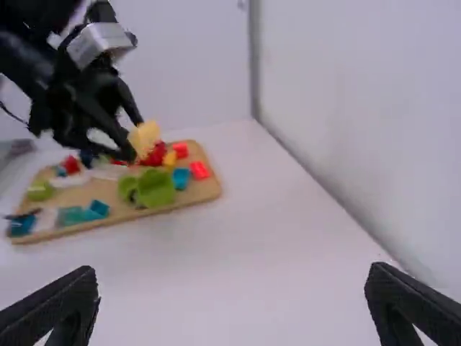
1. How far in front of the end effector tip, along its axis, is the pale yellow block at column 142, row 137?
about 20.8 cm
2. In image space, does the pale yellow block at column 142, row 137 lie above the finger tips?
yes
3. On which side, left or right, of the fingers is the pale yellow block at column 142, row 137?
left
